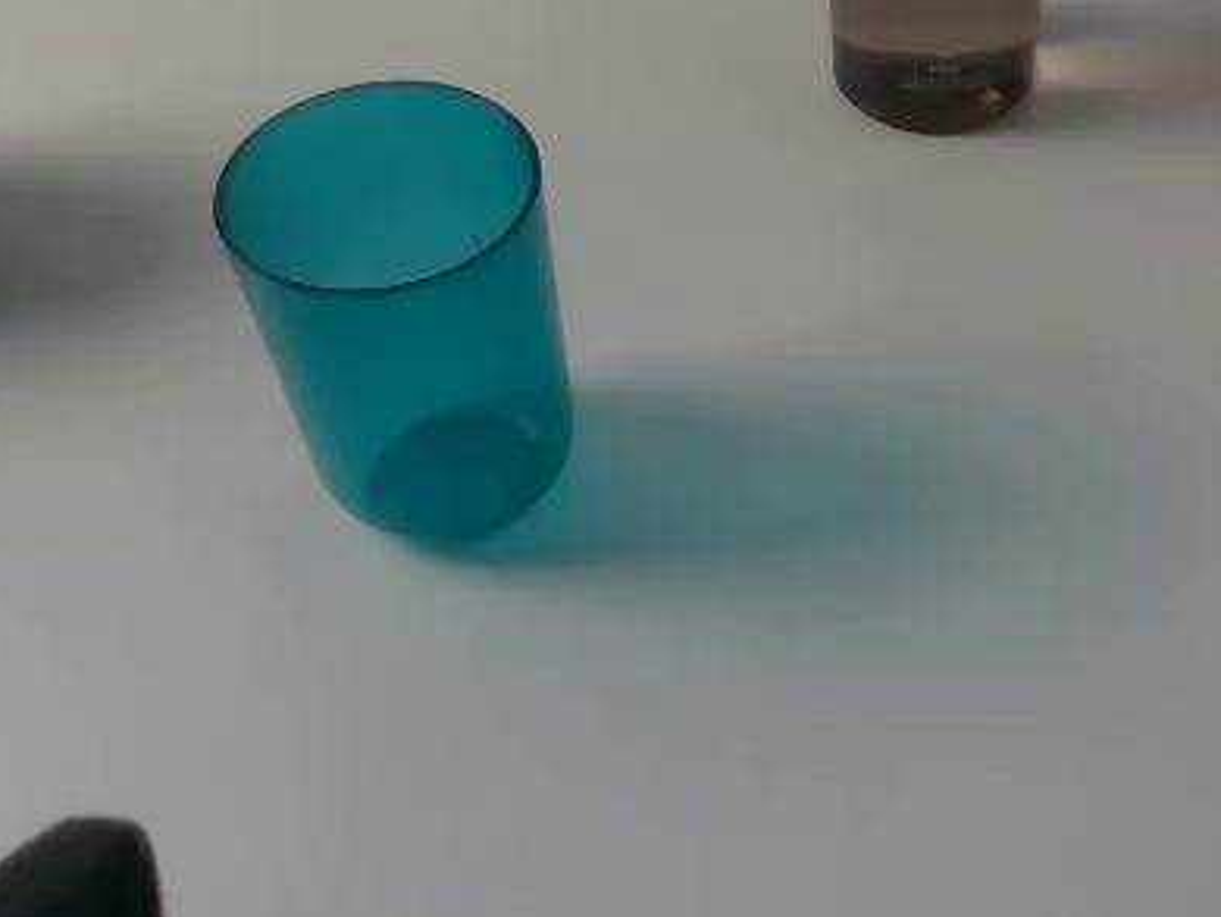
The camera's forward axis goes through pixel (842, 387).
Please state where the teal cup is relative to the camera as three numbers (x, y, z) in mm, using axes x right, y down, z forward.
(-90, -17, 394)
